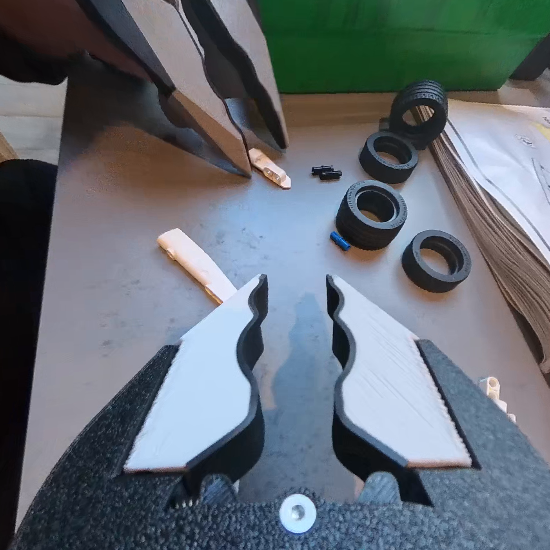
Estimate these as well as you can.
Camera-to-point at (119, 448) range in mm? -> Roughly 64 millimeters
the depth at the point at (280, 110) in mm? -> Roughly 229 millimeters
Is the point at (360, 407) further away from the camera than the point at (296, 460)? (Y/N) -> N
